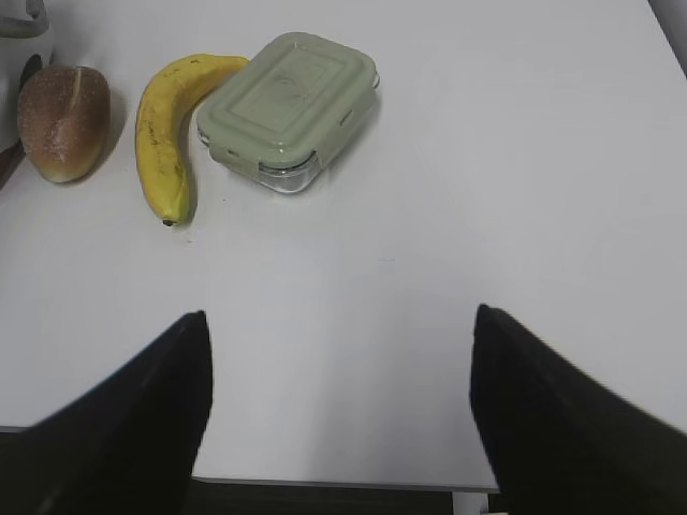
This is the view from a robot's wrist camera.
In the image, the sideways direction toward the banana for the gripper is left.
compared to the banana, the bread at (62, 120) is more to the left in this shot.
